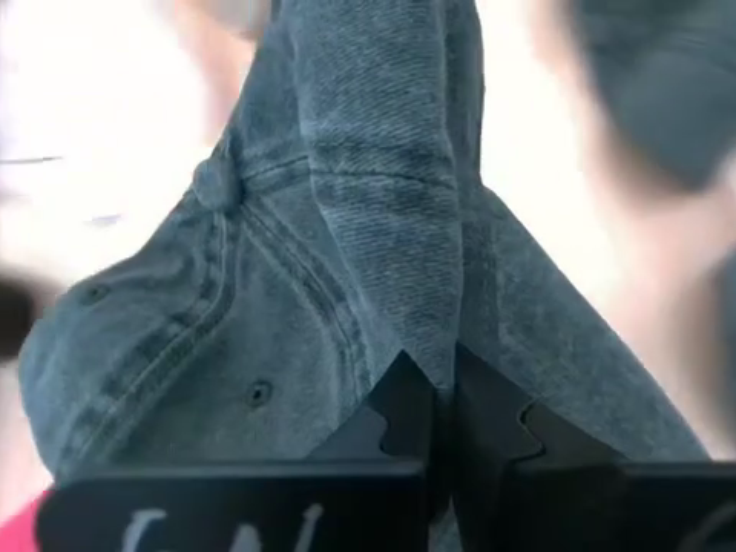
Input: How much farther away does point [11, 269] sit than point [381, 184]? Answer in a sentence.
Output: Along the optical axis, point [11, 269] is offset behind point [381, 184] by 12.5 inches.
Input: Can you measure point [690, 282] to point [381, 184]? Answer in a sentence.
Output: The distance from point [690, 282] to point [381, 184] is 8.4 inches.
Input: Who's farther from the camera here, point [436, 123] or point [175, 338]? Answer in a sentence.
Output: Of point [436, 123] and point [175, 338], the more remote from the camera is point [175, 338].
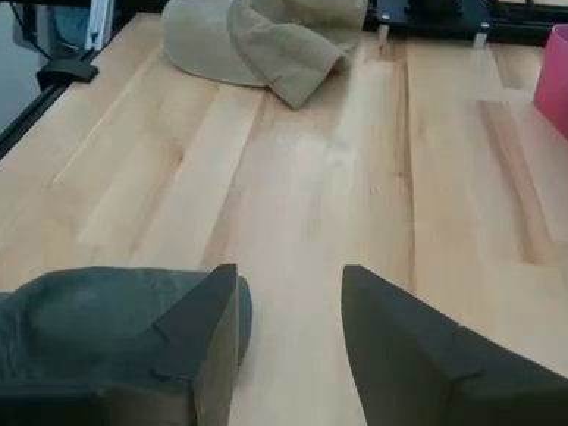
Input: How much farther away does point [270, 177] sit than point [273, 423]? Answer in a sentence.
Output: Along the optical axis, point [270, 177] is offset behind point [273, 423] by 5.3 inches.
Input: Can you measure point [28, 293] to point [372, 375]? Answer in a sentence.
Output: The distance from point [28, 293] to point [372, 375] is 7.0 inches.
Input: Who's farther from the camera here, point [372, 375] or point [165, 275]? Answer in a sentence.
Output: Of point [372, 375] and point [165, 275], the more remote from the camera is point [165, 275].
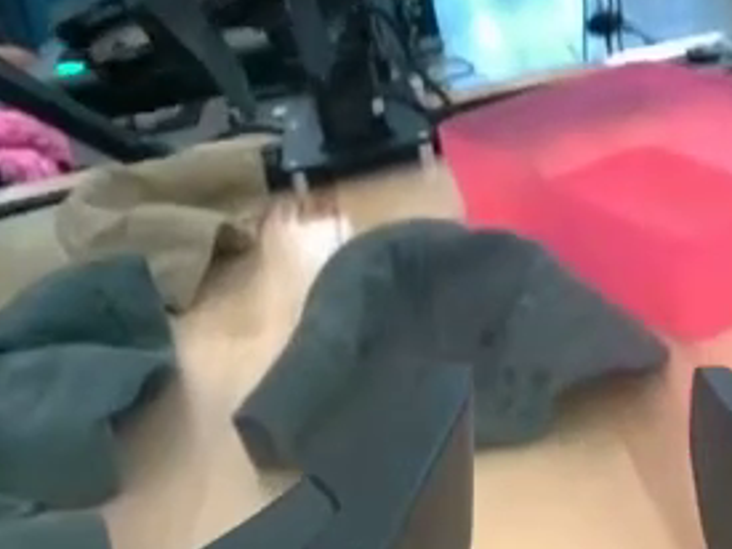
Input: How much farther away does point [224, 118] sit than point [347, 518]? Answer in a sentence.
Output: Along the optical axis, point [224, 118] is offset behind point [347, 518] by 36.5 inches.
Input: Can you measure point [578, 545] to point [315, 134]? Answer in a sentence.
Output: The distance from point [578, 545] to point [315, 134] is 20.2 inches.
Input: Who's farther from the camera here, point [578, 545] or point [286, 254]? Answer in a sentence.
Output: Of point [578, 545] and point [286, 254], the more remote from the camera is point [286, 254].
